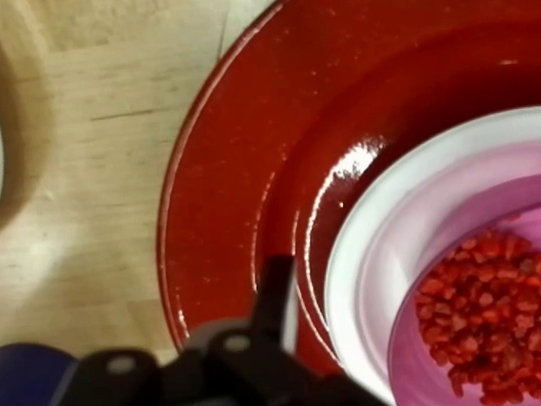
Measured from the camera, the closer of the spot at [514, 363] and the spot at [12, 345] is the spot at [514, 363].
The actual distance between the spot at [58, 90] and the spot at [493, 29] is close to 6.1 inches.
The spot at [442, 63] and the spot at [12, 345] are 8.6 inches apart.
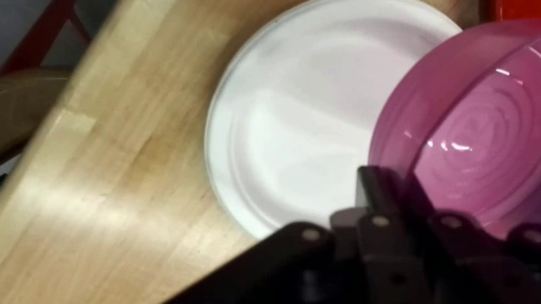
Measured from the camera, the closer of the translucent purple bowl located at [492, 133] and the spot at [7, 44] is the translucent purple bowl located at [492, 133].
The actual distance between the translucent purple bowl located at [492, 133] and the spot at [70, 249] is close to 9.3 inches.
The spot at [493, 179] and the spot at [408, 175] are 3.4 inches apart.
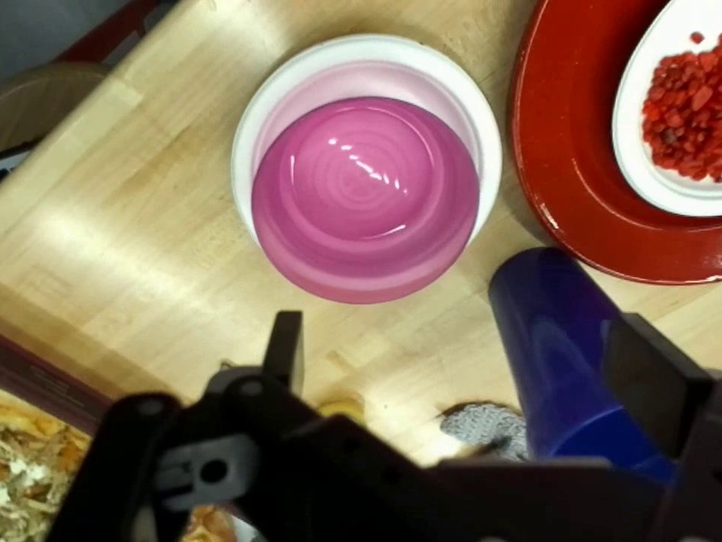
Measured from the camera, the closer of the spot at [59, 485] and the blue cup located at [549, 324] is the blue cup located at [549, 324].
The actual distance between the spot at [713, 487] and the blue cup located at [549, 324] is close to 9.0 inches.
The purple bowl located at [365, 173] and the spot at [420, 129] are 1.6 inches apart.
